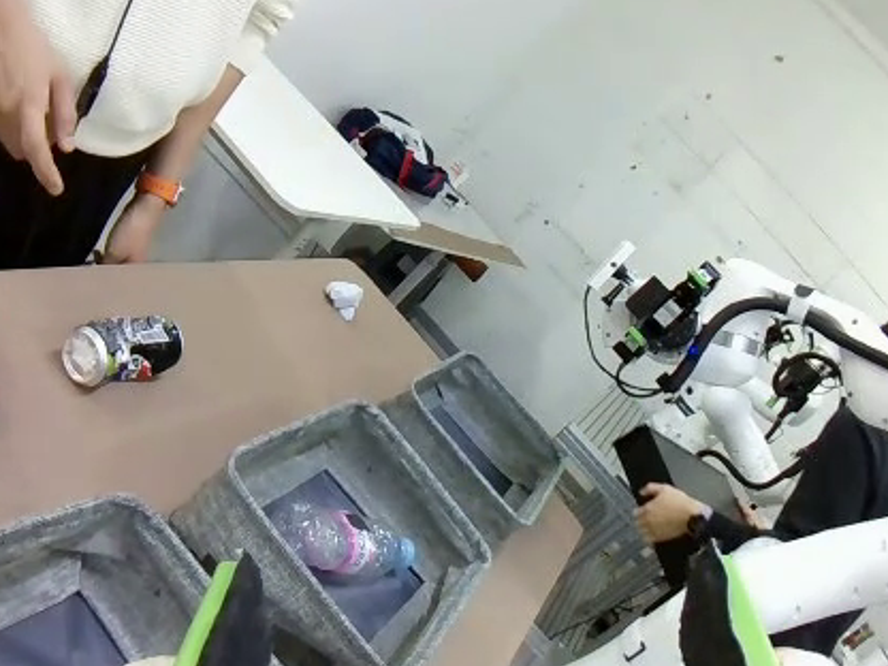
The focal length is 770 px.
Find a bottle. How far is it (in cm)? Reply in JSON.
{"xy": [342, 545], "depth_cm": 65.7}
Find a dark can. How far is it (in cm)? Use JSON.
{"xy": [129, 346], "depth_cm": 65.3}
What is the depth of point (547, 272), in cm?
383.7
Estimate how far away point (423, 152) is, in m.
2.754
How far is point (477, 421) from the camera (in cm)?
115.3
